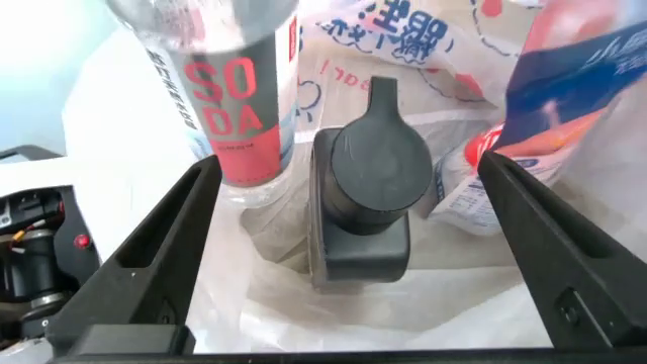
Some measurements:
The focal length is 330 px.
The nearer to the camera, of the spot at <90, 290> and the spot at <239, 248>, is the spot at <90, 290>.
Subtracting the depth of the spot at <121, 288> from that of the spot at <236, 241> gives 12.8 centimeters.
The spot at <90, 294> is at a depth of 7.2 centimeters.
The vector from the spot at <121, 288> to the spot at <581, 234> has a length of 11.3 centimeters.
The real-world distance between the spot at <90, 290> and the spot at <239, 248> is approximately 12.9 centimeters.
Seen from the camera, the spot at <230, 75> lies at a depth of 9.9 centimeters.
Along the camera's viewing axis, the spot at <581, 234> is 8.5 centimeters out.
